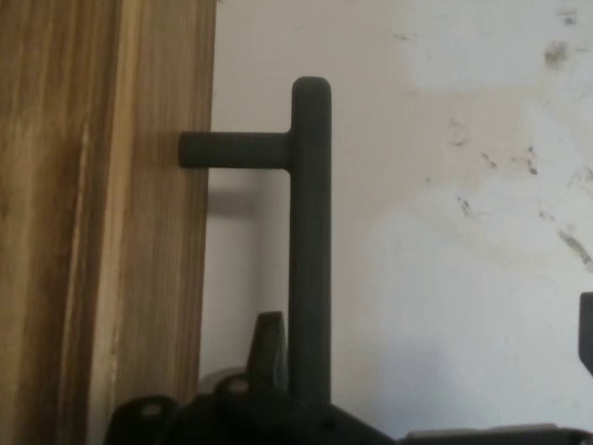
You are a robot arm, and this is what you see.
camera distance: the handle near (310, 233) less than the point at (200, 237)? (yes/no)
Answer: yes
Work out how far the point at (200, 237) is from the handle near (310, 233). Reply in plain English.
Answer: The segment joining the point at (200, 237) and the handle near (310, 233) has a length of 73 mm.
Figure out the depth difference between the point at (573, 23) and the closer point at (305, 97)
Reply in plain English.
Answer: How much farther the point at (573, 23) is than the point at (305, 97) from the camera: 72 mm.
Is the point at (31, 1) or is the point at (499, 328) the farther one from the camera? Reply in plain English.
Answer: Of the two, the point at (31, 1) and the point at (499, 328), the farther is the point at (499, 328).
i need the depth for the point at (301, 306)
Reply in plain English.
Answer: The point at (301, 306) is at a depth of 224 mm.
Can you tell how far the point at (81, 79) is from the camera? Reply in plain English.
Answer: The distance from the camera to the point at (81, 79) is 178 mm.
